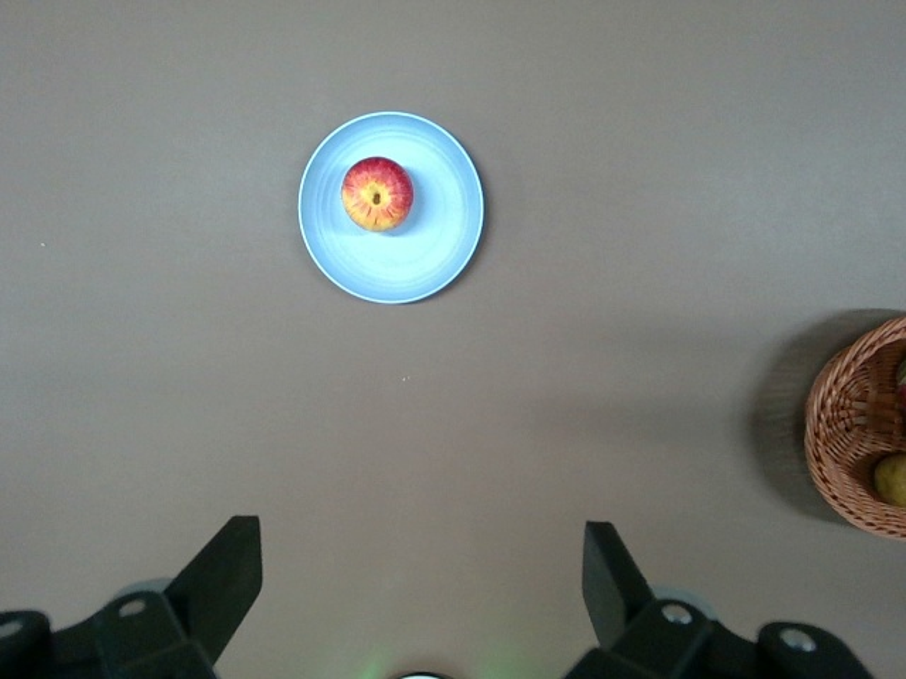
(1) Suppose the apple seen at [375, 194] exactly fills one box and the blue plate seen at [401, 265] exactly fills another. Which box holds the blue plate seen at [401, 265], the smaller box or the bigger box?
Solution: the bigger box
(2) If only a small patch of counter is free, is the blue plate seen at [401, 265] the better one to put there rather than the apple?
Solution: no
